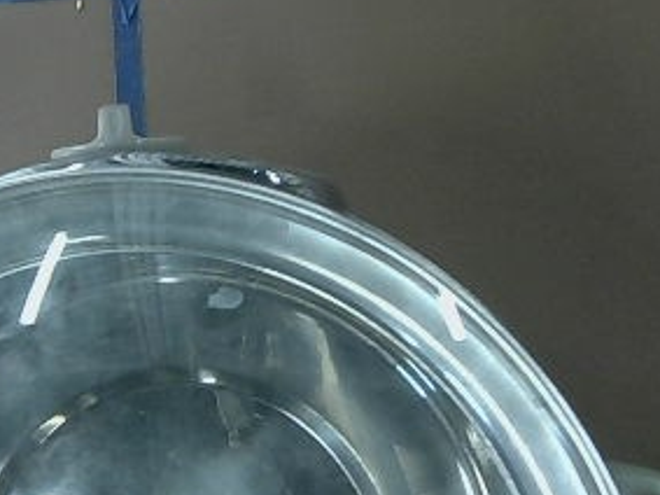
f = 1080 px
Tell me how far it is between point [302, 262] and point [78, 222].
[A] 26 millimeters
[B] 57 millimeters
=> B
Is point [302, 262] further away from the camera than point [61, 96]?
[A] Yes
[B] No
=> B
If you measured from the camera, would point [264, 255] or point [304, 64] be closer?
[A] point [264, 255]
[B] point [304, 64]
=> A
How far apart, point to point, are point [264, 255] and point [22, 64]?
[A] 85 millimeters
[B] 21 millimeters
[C] 173 millimeters
[D] 42 millimeters
=> C
Compare the depth of point [278, 66] and point [78, 222]. Which is farther?
[A] point [78, 222]
[B] point [278, 66]
=> B
What's the camera's distance to point [22, 64]?
[A] 664 millimeters
[B] 228 millimeters
[C] 389 millimeters
[D] 1132 millimeters
=> C
